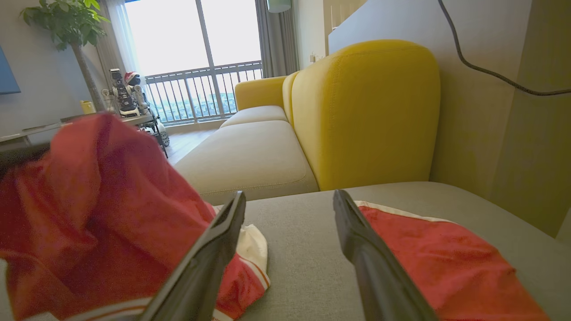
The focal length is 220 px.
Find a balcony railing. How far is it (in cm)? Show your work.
Location: (193, 98)
Edge pixels: (202, 68), (209, 120)
Apparent size = √((209 - 202)² + (120 - 68)²) = 52 px
Real size ≈ 71.7 cm
Depth = focal length × real size / apparent size = 220 × 71.7 / 52 = 303.3 cm
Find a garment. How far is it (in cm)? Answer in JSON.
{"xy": [105, 217], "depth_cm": 16.7}
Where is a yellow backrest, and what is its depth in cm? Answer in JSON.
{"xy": [366, 92], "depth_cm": 47.9}
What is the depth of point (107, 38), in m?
2.736
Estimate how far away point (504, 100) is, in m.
0.345
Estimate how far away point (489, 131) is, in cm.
37.9
